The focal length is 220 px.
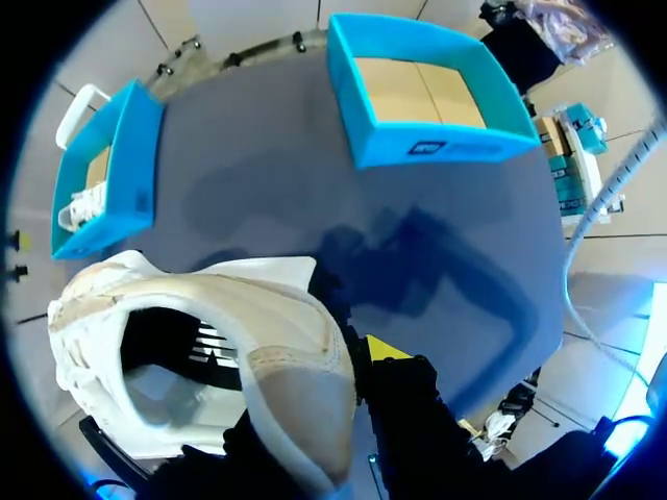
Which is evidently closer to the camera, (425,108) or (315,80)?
(315,80)

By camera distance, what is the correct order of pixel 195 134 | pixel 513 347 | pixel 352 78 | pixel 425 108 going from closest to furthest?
pixel 352 78, pixel 195 134, pixel 425 108, pixel 513 347

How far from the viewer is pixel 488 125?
38.7cm

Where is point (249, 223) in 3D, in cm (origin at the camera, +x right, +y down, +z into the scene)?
(-16.3, -5.4, 33.5)

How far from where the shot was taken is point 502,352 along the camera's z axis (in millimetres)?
420

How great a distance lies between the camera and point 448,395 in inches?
15.68

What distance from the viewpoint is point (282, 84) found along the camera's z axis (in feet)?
1.09

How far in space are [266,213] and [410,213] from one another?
246 millimetres

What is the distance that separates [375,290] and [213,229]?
0.30 m

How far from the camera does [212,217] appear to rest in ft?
1.07

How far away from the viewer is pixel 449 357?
0.39 meters

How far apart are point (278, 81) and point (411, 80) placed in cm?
29.0

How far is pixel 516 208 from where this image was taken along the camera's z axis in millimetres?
414

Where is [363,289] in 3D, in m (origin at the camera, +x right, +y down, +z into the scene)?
(0.025, 0.055, 0.364)

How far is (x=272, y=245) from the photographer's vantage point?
1.123ft

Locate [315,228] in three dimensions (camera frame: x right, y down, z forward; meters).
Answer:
(-0.053, -0.045, 0.351)

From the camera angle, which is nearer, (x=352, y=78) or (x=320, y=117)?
(x=352, y=78)

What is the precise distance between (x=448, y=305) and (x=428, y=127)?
0.32 meters

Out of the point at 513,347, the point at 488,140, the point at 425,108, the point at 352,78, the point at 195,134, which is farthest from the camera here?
the point at 513,347

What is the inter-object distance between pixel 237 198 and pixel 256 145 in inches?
4.06

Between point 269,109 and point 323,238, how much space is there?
27.5 centimetres

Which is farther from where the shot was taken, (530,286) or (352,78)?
(530,286)

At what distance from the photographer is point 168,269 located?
31.2 centimetres
